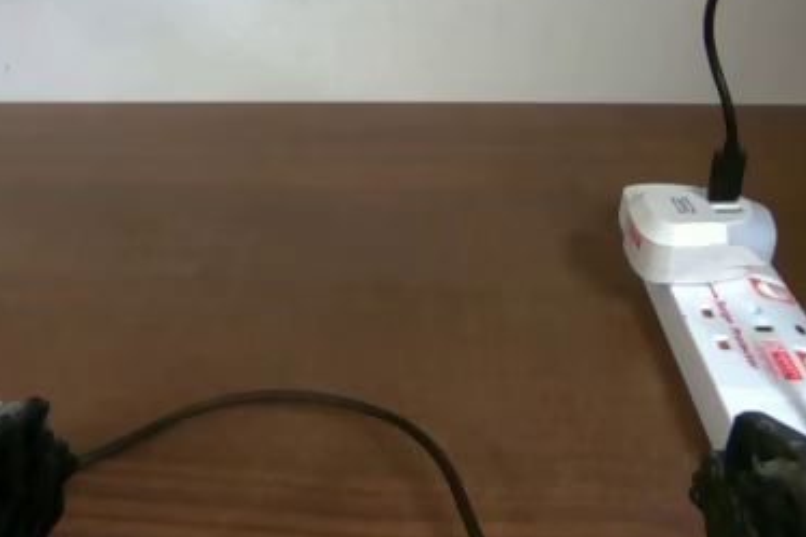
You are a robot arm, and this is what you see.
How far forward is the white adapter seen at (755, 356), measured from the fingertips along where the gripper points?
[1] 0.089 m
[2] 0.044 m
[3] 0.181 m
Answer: [3] 0.181 m
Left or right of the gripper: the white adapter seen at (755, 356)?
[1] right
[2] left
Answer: [1] right
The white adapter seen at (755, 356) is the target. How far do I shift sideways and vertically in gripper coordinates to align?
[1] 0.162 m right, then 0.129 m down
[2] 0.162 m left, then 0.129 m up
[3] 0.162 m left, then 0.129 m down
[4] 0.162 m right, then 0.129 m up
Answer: [1] 0.162 m right, then 0.129 m down
